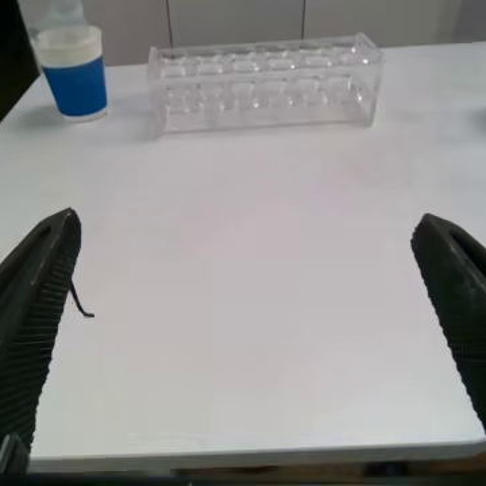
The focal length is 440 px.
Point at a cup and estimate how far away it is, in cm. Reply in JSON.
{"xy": [68, 46], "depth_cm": 46.3}
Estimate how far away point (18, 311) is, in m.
0.08
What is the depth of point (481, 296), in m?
0.09
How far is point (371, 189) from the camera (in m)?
0.38
